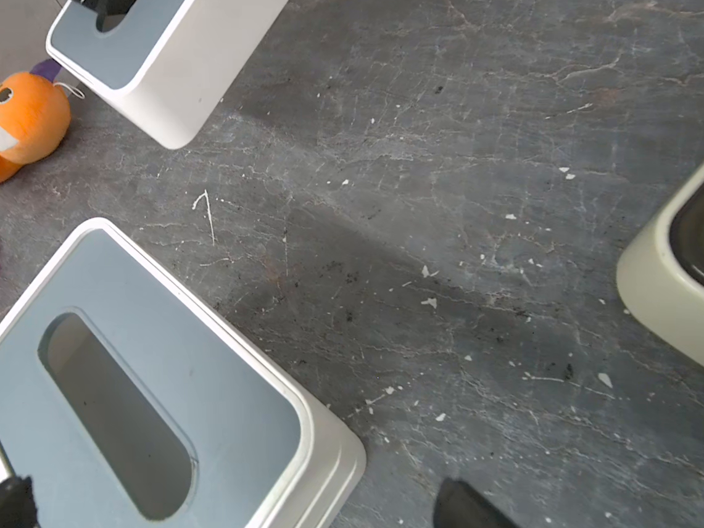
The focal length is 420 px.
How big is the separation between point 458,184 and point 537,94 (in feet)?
0.337

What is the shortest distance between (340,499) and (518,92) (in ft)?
1.149

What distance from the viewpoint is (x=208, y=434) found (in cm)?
16.3

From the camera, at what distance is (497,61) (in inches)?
17.14

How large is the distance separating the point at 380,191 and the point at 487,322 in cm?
13.8

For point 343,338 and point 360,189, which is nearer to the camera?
point 343,338

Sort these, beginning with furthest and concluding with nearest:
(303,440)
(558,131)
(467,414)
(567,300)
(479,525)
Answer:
(558,131) → (567,300) → (467,414) → (303,440) → (479,525)

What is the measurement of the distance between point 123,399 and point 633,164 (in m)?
0.389

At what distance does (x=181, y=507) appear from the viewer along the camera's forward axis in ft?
0.504

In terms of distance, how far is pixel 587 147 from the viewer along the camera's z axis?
1.274 ft

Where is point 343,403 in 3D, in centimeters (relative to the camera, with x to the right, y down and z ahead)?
(-1.0, 10.1, 33.4)

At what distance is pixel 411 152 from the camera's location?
1.354ft

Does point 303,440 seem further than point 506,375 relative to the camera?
No

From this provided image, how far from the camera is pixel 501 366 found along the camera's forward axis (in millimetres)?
332

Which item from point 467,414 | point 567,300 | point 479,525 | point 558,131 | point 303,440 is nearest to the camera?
point 479,525

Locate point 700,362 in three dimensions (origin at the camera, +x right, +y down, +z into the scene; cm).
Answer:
(19.2, 5.3, 30.2)

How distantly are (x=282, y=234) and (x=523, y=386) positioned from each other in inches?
8.71

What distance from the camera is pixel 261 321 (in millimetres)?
368

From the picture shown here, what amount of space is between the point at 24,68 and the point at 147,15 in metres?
0.522

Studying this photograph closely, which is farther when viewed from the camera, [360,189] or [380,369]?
[360,189]

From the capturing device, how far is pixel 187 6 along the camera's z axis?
217mm

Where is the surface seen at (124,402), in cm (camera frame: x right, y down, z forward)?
(-10.5, 6.1, 17.3)

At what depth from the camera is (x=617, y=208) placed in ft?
1.201
